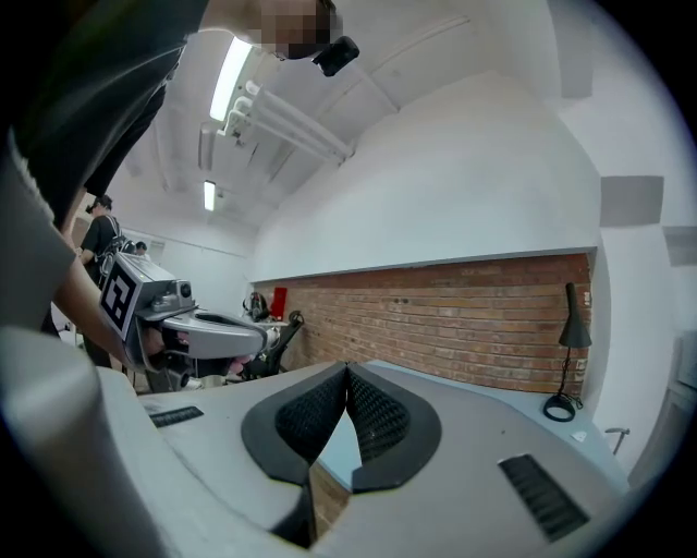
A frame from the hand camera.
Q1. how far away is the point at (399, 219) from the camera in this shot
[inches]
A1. 40.1 inches or so.

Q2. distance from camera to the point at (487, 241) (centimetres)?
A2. About 63.2 centimetres from the camera.

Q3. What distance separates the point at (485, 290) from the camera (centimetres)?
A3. The depth is 71.8 centimetres.

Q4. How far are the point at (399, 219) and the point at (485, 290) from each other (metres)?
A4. That's roughly 0.663 metres.

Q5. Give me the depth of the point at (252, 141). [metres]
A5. 1.420 metres, roughly.

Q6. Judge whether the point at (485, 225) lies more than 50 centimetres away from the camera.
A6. yes

